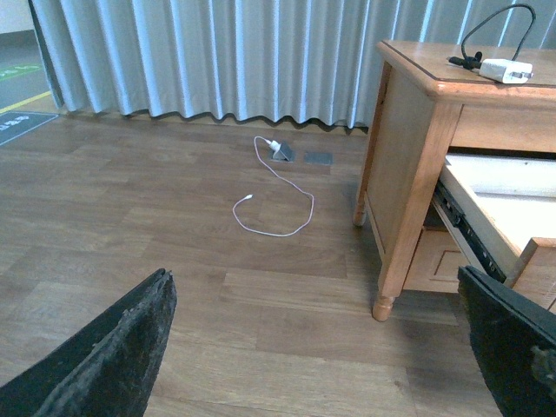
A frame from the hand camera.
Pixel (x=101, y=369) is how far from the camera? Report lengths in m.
0.067 m

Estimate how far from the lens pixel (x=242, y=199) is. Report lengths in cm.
119.4 cm

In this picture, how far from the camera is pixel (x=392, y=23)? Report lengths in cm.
148.9 cm

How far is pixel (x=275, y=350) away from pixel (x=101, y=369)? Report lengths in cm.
67.0 cm

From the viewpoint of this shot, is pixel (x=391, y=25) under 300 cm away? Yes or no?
yes

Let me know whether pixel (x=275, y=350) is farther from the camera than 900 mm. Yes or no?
no

